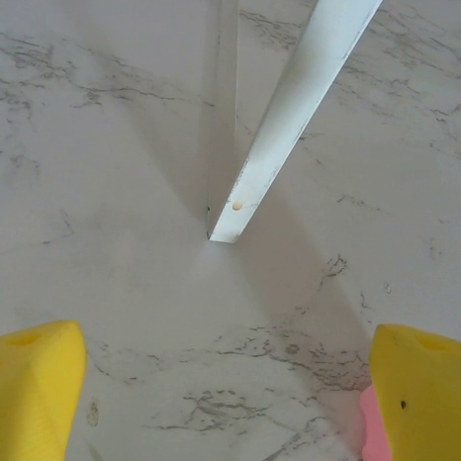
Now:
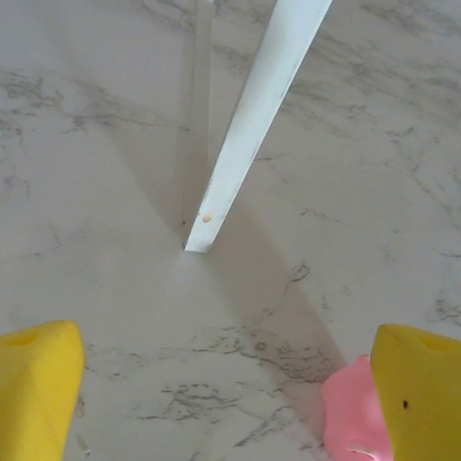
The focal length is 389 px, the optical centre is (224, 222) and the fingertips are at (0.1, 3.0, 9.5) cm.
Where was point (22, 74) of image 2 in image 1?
[31, 42]
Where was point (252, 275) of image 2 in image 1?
[284, 269]
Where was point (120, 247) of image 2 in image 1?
[138, 236]
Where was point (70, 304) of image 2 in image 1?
[83, 299]
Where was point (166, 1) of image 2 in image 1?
out of view
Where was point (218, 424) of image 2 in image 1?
[245, 436]
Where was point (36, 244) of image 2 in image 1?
[45, 232]
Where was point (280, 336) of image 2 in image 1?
[314, 338]
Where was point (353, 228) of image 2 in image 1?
[395, 217]
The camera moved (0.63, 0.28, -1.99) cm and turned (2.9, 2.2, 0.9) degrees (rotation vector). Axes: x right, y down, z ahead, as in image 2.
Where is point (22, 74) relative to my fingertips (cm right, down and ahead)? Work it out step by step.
Same point in image 1: (31, 42)
Lens distortion: small
Without the rotation = (31, 42) rotated by (-2.9, -2.2, -0.9) degrees = (14, 65)
Shift in y = 65 - 74 = -9 px, too small to triangulate
Depth by eye ≈ 21.0 cm
Right of the camera ≈ -11.1 cm
Down from the camera ≈ -8.1 cm
From the fingertips = (right, down, depth) - fingertips = (-11.1, -8.1, 21.0) - (0.1, 3.0, 9.5) = (-11.2, -11.1, 11.5) cm
Between the fingers? no
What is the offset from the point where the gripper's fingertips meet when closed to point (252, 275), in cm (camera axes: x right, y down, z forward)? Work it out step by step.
Same point in image 1: (284, 269)
Lens distortion: small
Without the rotation = (284, 269) rotated by (-2.9, -2.2, -0.9) degrees = (270, 288)
Shift in x = 270 - 252 = 18 px
Pixels from centre = 270 - 224 = 46 px
Depth = (focal length · move right - pixels from centre · move ahead) / shift = (389 · 0.63 - 46 · (-1.99)) / 18 = (245.07 - (-91.54)) / 18 = 336.61 / 18 = 18.7 cm
Right of the camera = (x - centre x) · depth / focal length = (252 - 224) · 18.7 / 389 = 1.3 cm
Down from the camera = (y - centre y) · depth / focal length = (275 - 222) · 18.7 / 389 = 2.5 cm
From the fingertips = (right, down, depth) - fingertips = (1.3, 2.5, 18.7) - (0.1, 3.0, 9.5) = (1.2, -0.5, 9.2) cm
Between the fingers? no
